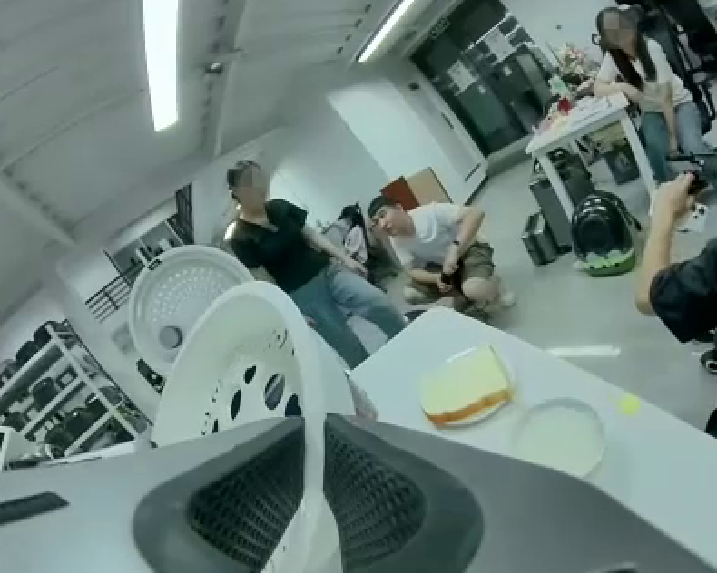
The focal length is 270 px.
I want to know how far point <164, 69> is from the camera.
About 111 cm.

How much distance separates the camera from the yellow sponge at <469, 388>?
About 38 cm.

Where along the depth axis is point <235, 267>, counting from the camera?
About 47 cm.

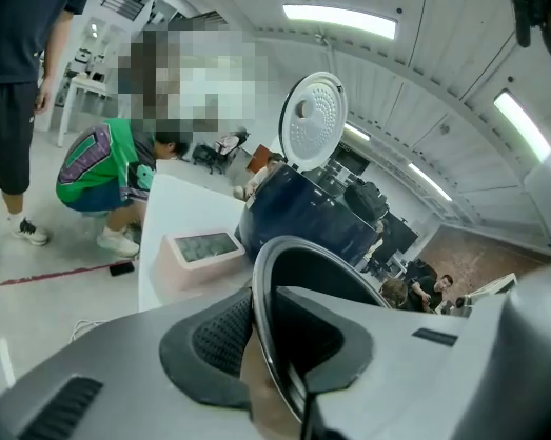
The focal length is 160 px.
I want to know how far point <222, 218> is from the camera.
About 43 cm.

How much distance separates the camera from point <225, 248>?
About 26 cm.

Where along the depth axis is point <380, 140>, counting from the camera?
About 300 cm.

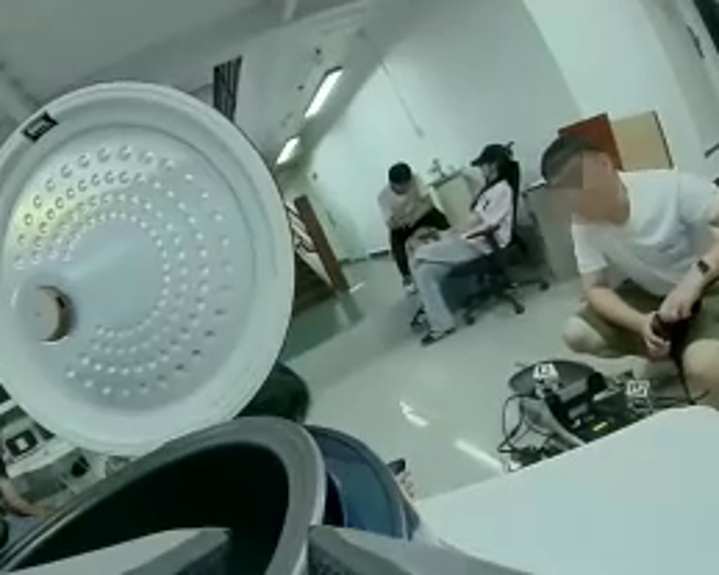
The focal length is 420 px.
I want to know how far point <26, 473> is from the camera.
About 203 cm.

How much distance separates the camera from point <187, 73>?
About 280 cm.

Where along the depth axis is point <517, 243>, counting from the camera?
About 304 cm.

